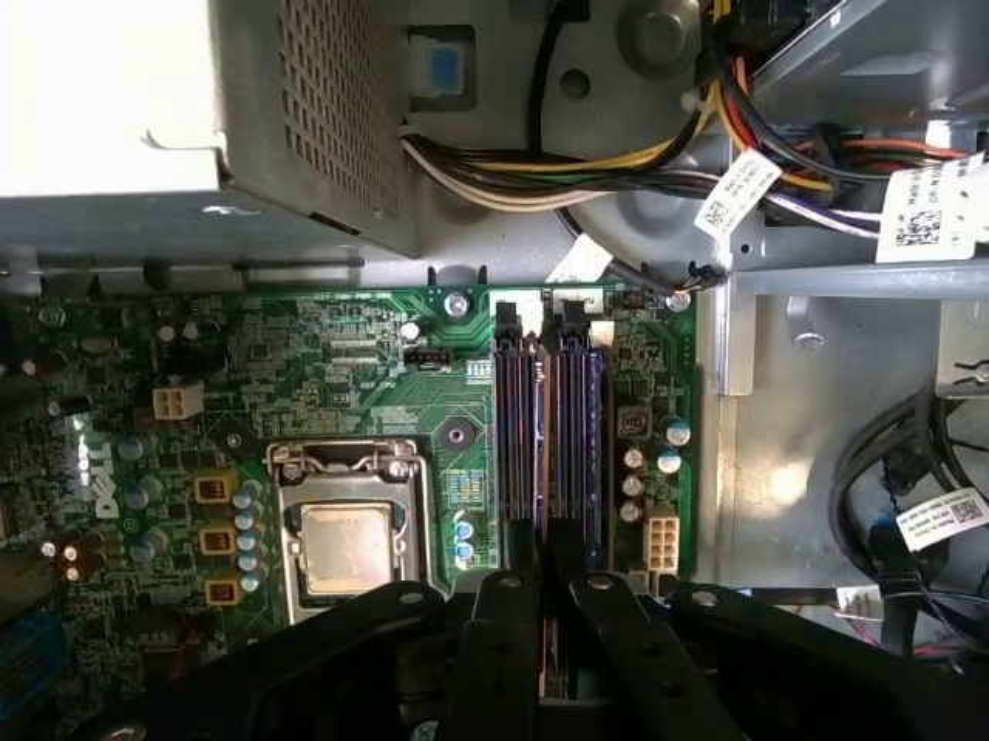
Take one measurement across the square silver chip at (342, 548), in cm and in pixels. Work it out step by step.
Actual size: about 3.1 cm
Opposite edges: (301, 550), (392, 547)
Size in pixels = sqrt((392 - 301)^2 + (550 - 547)^2) = 91 px
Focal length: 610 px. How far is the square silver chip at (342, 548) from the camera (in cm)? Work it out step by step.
Distance from the camera = focal length * actual size / size in pixels = 610 * 3.1 / 91 = 20.8 cm
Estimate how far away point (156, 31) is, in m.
0.05
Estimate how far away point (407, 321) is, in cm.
20.0
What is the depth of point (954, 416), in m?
0.22
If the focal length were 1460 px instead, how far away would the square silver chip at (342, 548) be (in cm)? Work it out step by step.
Distance from the camera = focal length * actual size / size in pixels = 1460 * 3.1 / 91 = 49.7 cm
